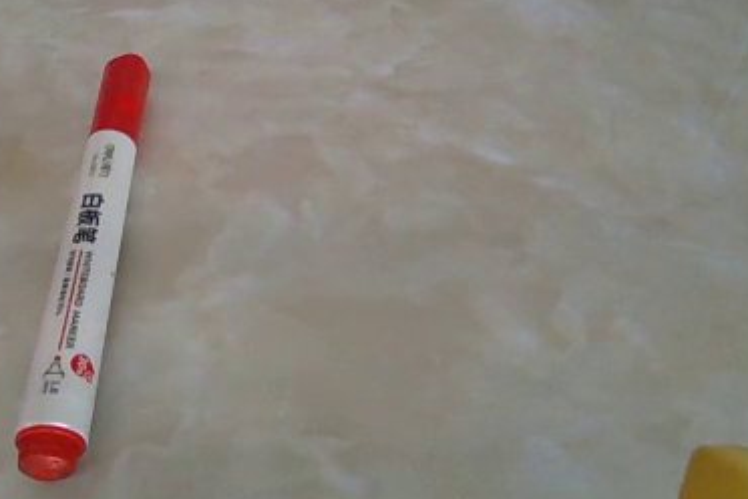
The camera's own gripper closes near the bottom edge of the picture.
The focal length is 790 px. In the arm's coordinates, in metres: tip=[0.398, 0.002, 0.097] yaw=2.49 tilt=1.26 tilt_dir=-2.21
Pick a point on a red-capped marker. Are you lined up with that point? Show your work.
Red-capped marker: at (81, 272)
Where the gripper would land if lowered vertically: below the image
Gap right in the image ≈ -0.058 m
Gap up in the image ≈ 0.092 m
Image right, in the arm's axes = (cos(yaw), sin(yaw)) = (cos(2.49), sin(2.49)) = (-0.795, 0.606)
Image up, in the arm's axes = (-sin(yaw), cos(yaw)) = (-0.606, -0.795)
Move = gap right × image right + gap up × image up = -0.058 × (-0.795, 0.606) + 0.092 × (-0.606, -0.795) = (-0.010, -0.108) m
Target = tip + move = (0.398, 0.002) + (-0.010, -0.108) = (0.388, -0.106) m
Length of the move = √((-0.010)² + (-0.108)²) = 0.108 m
Lined up (within 0.02 m)? 0.108 ≥ 0.02, so no
